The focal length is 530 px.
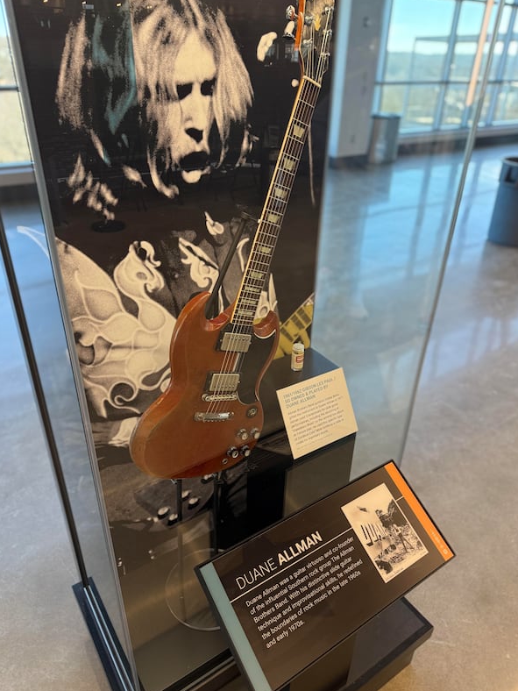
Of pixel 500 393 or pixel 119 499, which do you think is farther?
pixel 500 393

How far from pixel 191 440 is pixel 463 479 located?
1277 mm

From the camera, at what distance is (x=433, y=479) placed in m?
1.90

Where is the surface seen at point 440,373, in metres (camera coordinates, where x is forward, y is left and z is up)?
(2.49, -0.85, -0.13)

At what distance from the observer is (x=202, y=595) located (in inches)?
49.7

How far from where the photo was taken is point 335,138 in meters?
6.00

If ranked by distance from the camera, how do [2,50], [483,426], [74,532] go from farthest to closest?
1. [483,426]
2. [74,532]
3. [2,50]

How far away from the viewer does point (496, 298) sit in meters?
3.24

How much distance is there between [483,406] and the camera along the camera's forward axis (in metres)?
2.29

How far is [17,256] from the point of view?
91cm

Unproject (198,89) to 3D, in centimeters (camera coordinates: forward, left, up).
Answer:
(87, 10, 42)

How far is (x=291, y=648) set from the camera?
0.89 m

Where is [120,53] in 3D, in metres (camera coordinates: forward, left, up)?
(0.75, 0.20, 0.41)

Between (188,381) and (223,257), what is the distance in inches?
10.6

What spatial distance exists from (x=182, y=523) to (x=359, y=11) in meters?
5.84

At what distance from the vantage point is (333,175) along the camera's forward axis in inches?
219

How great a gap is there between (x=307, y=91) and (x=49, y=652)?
1.42 m

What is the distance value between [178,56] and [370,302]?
94.3 inches

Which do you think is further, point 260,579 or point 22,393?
point 22,393

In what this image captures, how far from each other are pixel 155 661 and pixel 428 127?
24.5ft

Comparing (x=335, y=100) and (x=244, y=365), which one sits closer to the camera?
(x=244, y=365)

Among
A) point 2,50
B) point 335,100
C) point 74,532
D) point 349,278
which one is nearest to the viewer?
point 2,50

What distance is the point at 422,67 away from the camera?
6.80m
